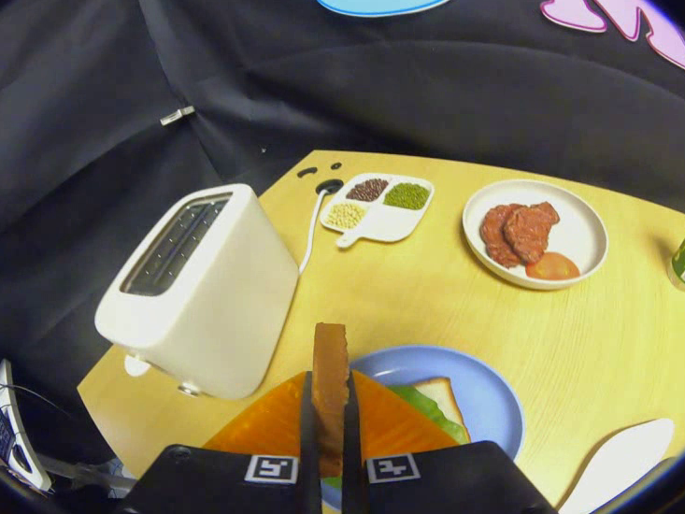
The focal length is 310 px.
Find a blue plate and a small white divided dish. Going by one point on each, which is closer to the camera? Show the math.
Blue plate: at (489, 392), depth ≈ 21.8 cm
Small white divided dish: at (381, 222), depth ≈ 43.0 cm
Comparison: 21.8 < 43.0
Closer: blue plate
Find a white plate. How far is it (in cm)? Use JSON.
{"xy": [573, 226], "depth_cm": 32.7}
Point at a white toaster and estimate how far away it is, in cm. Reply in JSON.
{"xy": [204, 288], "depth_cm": 22.8}
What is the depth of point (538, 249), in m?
0.301
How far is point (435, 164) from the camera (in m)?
0.537
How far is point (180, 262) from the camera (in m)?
0.231
